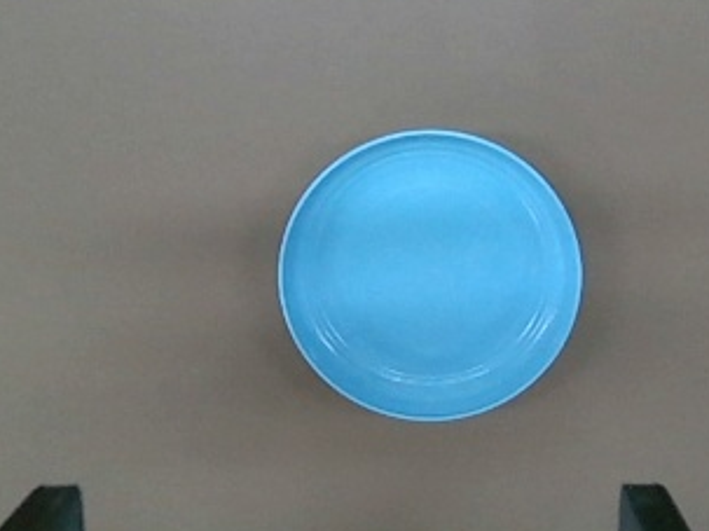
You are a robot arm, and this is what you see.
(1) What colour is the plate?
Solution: The plate is blue.
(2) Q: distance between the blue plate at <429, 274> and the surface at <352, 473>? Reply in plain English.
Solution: The Euclidean distance from the blue plate at <429, 274> to the surface at <352, 473> measures 6.2 inches.
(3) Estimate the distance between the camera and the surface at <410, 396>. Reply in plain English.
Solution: The estimated depth of the surface at <410, 396> from the camera is 24.5 inches.
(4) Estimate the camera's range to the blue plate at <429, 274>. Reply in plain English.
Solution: The scene depth at the blue plate at <429, 274> is 24.2 inches.
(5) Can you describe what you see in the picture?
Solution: I see a single round, shallow dish on a plain surface, with the dark tips of my gripper at the bottom corners.
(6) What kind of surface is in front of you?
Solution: It is a plain, greyish-brown surface.
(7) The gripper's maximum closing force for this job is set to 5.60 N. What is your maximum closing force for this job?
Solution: 5.60 N
